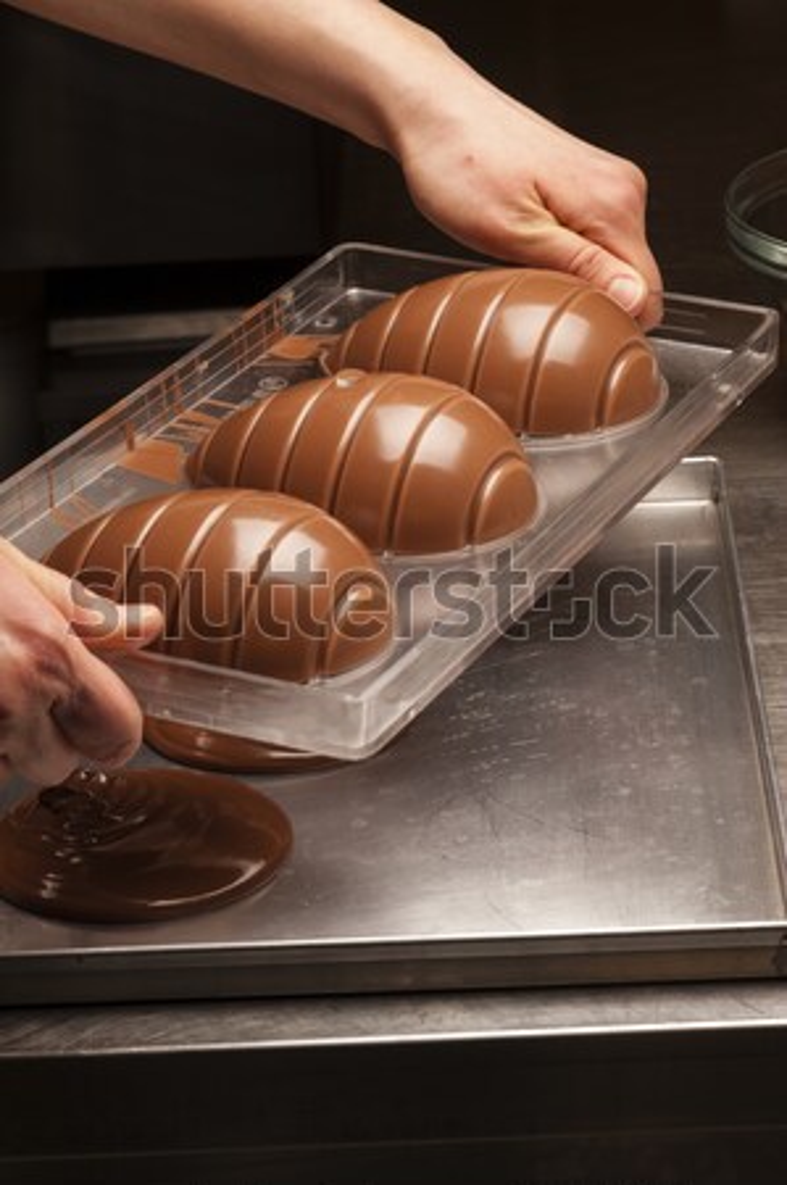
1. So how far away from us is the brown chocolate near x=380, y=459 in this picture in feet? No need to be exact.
5 feet.
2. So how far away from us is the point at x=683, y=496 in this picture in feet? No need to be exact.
6 feet.
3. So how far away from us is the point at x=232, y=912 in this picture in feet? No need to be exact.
5 feet.
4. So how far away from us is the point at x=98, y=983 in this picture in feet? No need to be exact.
5 feet.
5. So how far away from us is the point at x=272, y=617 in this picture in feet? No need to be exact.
5 feet.
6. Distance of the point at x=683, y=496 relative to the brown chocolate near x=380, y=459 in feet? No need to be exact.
Around 1 foot, point to point.
